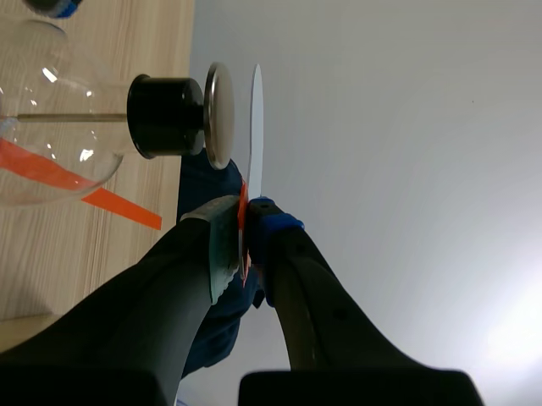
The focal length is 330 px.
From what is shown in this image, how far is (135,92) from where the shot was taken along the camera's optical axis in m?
0.14

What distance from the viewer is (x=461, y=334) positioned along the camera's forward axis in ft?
4.64

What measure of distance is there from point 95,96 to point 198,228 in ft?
0.30

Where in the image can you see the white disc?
[255, 127]

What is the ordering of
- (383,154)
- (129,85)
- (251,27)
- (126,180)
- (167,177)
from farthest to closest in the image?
1. (383,154)
2. (251,27)
3. (167,177)
4. (126,180)
5. (129,85)

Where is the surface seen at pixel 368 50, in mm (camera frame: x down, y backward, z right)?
(-378, -825, 232)

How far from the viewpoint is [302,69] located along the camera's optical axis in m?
0.86

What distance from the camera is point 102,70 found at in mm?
325

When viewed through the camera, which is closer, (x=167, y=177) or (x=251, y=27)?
(x=167, y=177)

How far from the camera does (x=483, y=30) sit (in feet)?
2.58

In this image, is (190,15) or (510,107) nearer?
(190,15)

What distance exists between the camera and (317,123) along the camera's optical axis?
93.3cm

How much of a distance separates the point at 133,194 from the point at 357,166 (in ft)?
2.45

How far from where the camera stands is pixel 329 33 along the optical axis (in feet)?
2.64

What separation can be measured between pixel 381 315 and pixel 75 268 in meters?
1.32

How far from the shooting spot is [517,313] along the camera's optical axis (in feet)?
4.33

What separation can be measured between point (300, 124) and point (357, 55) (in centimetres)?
23.2

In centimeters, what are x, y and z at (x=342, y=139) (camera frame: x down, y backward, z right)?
(-17.8, -95.5, 19.0)
